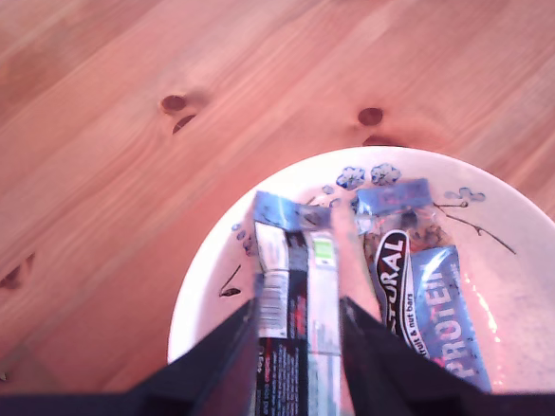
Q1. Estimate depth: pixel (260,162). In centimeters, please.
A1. Around 26.6 centimetres

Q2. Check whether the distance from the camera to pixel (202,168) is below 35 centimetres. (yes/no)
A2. Yes

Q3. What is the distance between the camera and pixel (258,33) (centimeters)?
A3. Around 30.3 centimetres

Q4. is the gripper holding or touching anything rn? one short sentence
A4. The fingers are on either side of a wrapped snack bar, but it's not clear if they're touching it.

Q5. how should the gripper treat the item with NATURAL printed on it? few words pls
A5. grip gently, don't crush it

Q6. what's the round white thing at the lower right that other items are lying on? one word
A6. plate

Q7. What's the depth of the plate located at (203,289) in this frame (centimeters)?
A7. Around 21.3 centimetres

